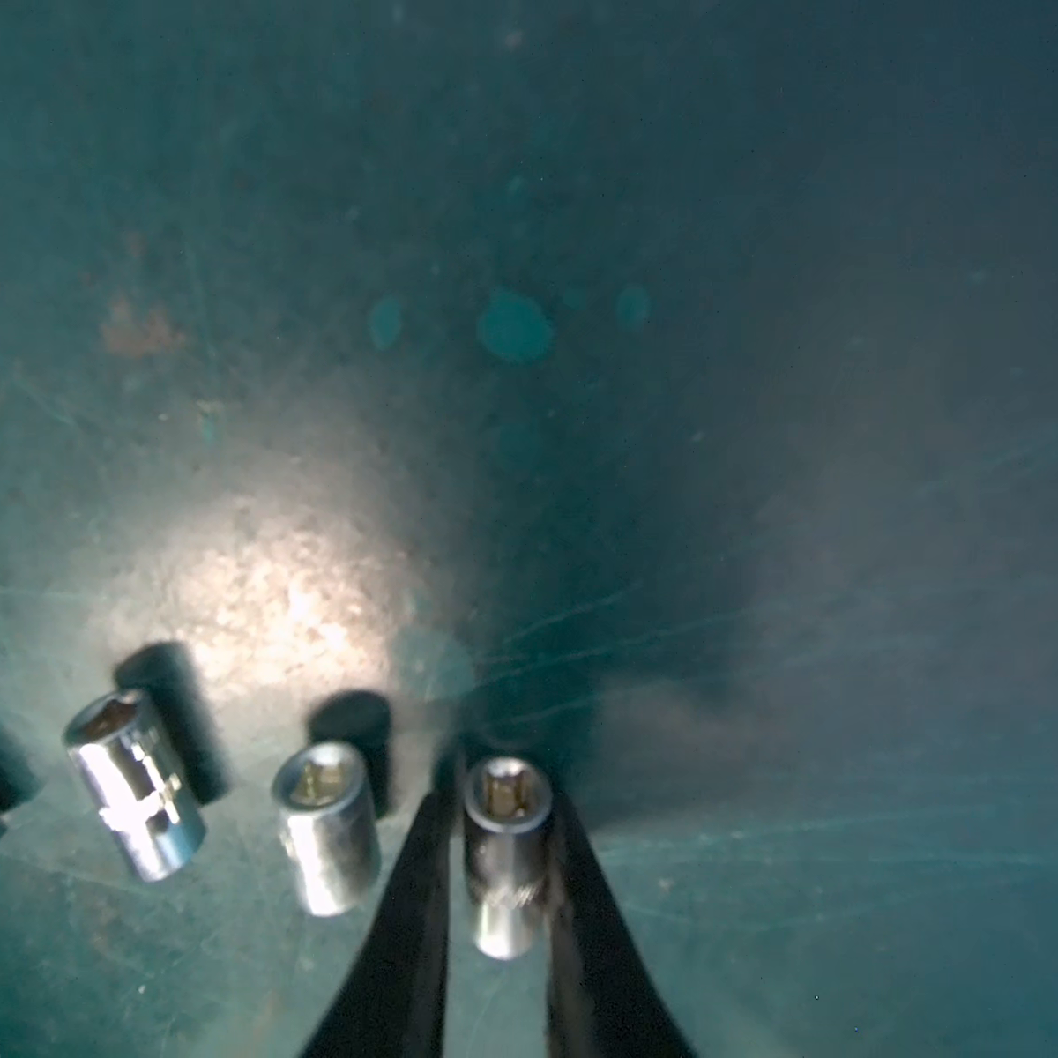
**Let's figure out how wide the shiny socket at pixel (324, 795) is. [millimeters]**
13 millimeters

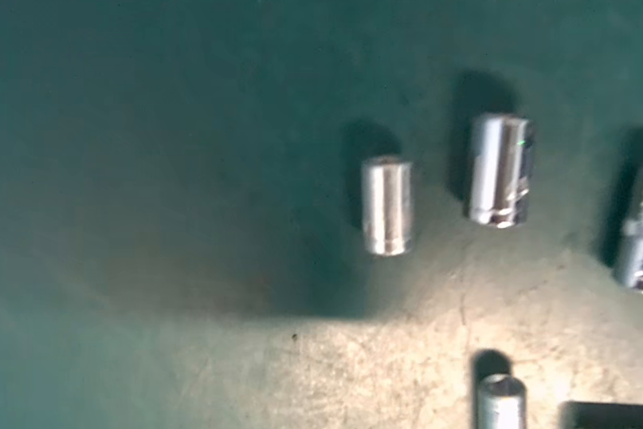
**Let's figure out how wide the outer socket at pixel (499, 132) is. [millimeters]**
12 millimeters

